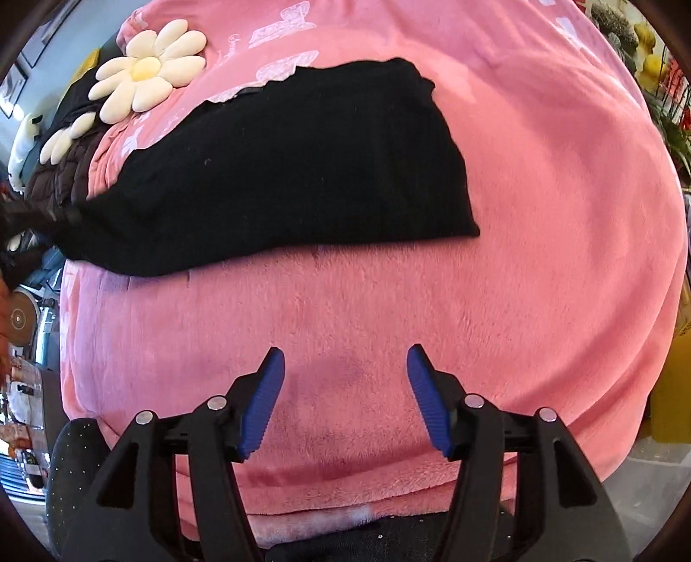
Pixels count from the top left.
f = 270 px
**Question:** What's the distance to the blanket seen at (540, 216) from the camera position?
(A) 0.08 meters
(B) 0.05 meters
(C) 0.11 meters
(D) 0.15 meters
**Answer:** D

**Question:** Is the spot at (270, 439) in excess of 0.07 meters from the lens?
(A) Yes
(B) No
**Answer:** A

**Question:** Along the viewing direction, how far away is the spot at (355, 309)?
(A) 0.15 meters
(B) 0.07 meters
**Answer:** A

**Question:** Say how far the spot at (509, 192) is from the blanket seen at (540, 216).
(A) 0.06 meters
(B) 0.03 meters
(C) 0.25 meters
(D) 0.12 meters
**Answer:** B

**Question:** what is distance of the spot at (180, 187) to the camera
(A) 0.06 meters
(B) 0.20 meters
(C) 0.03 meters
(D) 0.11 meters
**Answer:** B

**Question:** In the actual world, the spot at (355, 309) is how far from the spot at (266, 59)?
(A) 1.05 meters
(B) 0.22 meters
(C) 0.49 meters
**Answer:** C

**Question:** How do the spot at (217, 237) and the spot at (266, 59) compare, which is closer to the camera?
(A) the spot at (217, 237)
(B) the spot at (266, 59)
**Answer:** A

